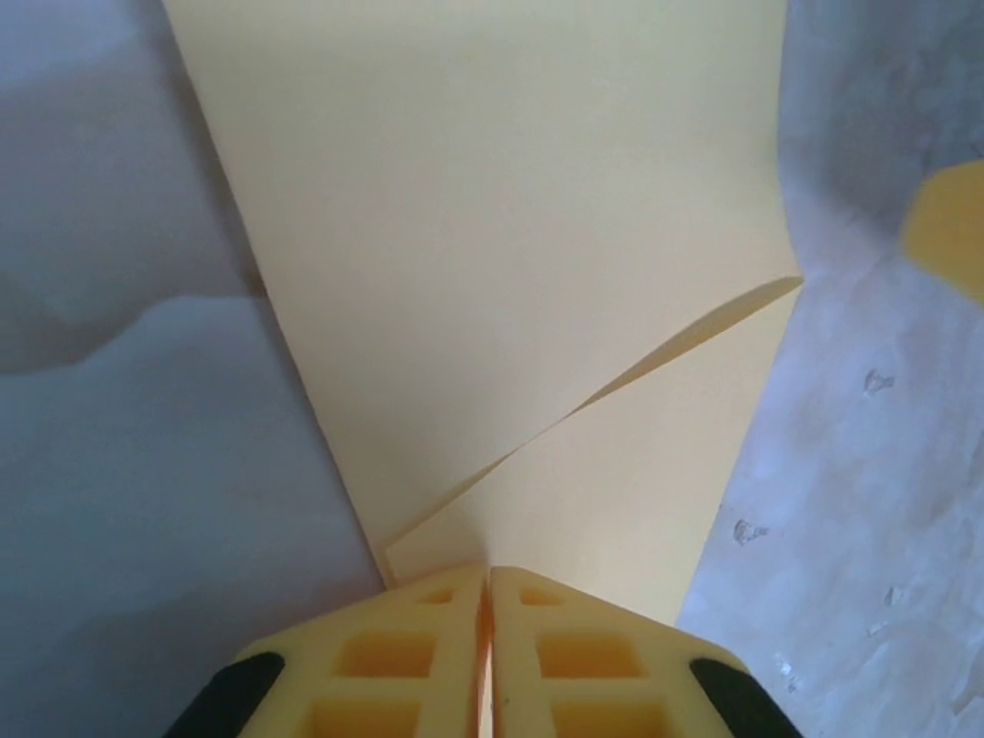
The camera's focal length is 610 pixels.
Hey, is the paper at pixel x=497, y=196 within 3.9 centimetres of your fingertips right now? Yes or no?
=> No
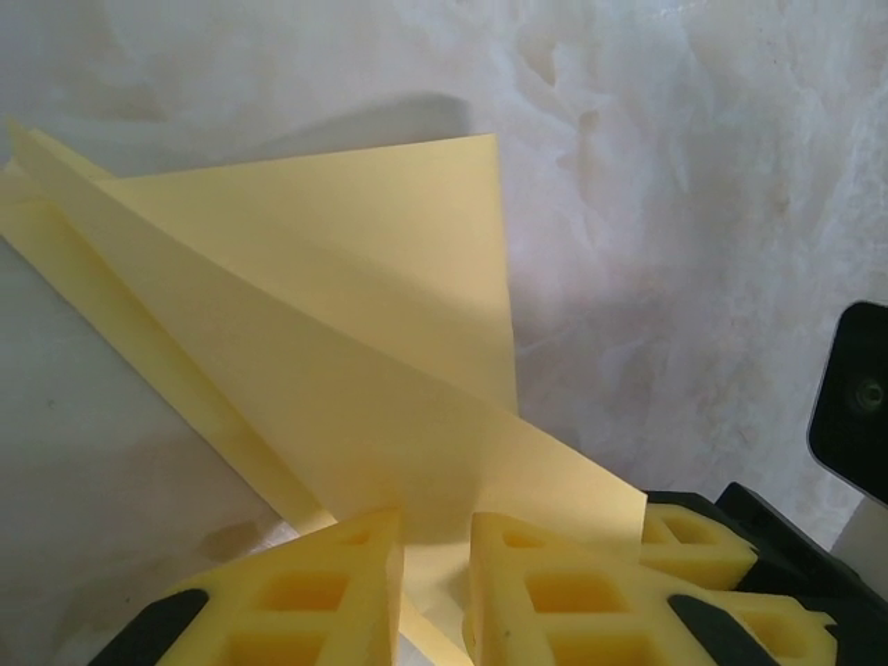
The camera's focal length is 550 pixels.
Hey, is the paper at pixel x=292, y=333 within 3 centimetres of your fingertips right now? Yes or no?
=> No
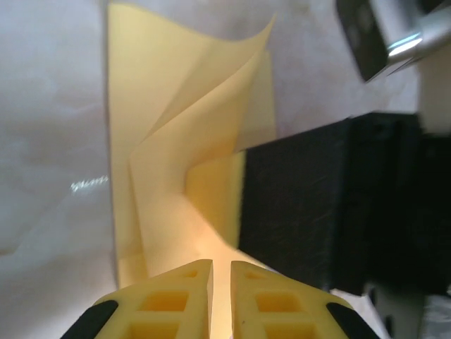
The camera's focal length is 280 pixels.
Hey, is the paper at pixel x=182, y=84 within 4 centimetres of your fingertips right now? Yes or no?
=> No
